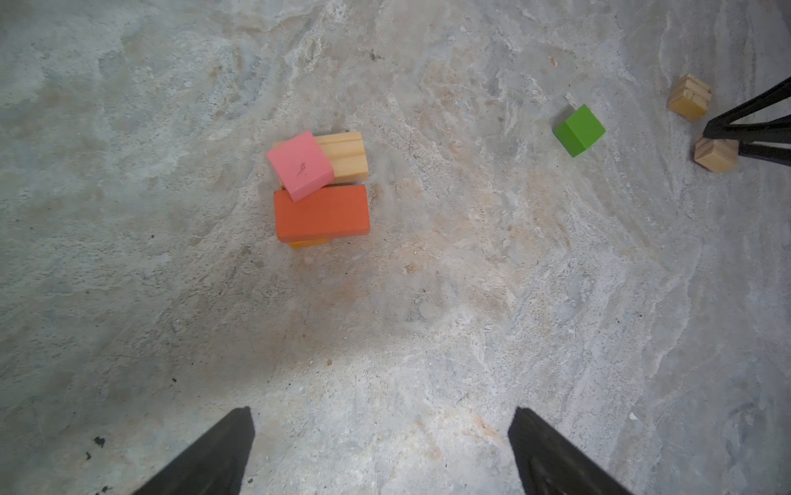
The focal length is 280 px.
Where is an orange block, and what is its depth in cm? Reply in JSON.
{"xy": [331, 213], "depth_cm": 18.2}
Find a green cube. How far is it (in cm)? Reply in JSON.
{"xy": [581, 131], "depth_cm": 24.3}
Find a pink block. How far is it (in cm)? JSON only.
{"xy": [298, 159], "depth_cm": 16.9}
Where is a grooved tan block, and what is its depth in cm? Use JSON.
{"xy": [690, 93], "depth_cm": 27.0}
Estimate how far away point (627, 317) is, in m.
0.239
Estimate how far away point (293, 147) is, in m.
0.170
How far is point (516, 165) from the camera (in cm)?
24.5
